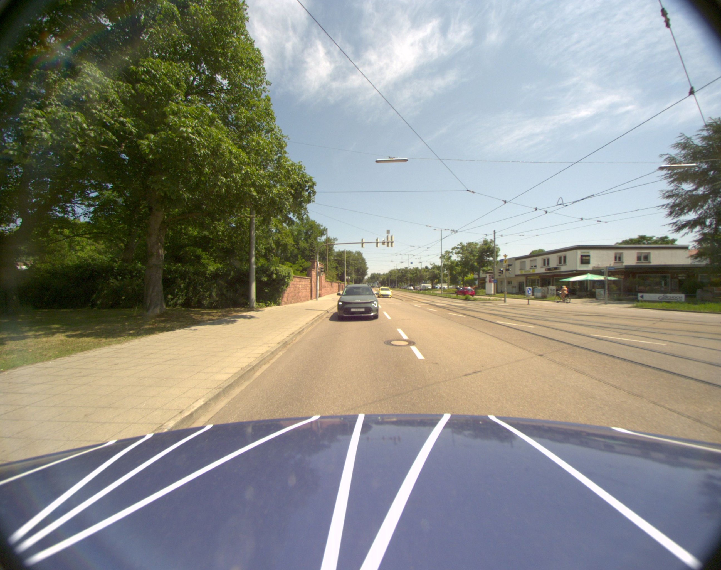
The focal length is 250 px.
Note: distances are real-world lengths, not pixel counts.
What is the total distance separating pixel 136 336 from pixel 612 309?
26852 millimetres

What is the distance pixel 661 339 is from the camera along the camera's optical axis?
25.3 feet

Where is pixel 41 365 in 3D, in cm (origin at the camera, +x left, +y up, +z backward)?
(596, -144, -472)

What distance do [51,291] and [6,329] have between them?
8.27 metres

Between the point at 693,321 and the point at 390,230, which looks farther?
the point at 390,230

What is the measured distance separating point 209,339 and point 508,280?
58719 millimetres

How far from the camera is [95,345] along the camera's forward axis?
6114mm

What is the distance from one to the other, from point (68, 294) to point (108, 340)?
37.0ft

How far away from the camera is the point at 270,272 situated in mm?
14559

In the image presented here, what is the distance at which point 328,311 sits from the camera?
15.1 metres

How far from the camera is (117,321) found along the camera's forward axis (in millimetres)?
9436

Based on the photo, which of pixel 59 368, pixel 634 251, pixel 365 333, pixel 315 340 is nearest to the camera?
pixel 59 368

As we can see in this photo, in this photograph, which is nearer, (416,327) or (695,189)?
(416,327)

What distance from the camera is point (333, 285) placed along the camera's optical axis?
129 feet

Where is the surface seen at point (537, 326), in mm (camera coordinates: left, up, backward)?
(-7054, -1546, -10171)

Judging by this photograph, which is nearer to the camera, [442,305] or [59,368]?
[59,368]

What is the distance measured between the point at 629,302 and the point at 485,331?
24934 millimetres

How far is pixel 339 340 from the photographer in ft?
24.8

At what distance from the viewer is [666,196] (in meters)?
27.8

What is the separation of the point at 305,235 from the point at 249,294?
2350 inches

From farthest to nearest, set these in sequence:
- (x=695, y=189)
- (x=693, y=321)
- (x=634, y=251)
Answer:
(x=634, y=251)
(x=695, y=189)
(x=693, y=321)

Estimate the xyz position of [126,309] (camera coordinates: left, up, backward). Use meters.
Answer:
(12.82, -1.16, -13.76)

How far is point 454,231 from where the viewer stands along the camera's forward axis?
58.5 feet
